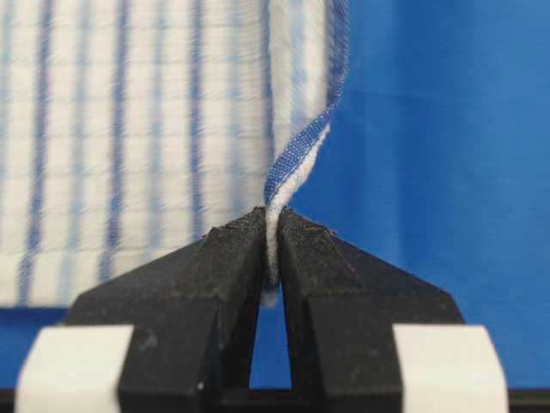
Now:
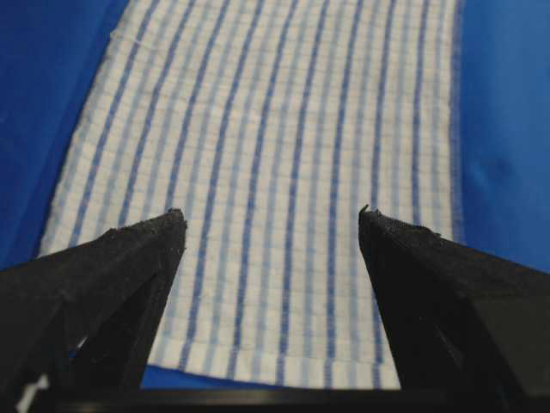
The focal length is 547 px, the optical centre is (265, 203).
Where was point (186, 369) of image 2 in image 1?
out of view
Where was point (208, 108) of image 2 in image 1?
out of view
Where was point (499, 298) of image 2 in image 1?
on the gripper
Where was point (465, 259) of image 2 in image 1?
on the gripper
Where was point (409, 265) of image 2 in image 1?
on the gripper
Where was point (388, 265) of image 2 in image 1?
on the gripper
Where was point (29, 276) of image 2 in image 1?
on the gripper
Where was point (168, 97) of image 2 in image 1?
out of view
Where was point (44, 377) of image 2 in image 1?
on the gripper
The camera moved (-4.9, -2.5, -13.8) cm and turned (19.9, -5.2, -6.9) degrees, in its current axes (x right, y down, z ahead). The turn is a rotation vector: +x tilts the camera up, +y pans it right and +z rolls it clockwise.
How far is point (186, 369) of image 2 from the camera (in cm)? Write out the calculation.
Same point in image 1: out of view, so can't triangulate
Estimated depth ~ 29.9 cm
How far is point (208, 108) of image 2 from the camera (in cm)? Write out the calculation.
Same point in image 1: out of view, so can't triangulate
Estimated depth ~ 40.2 cm
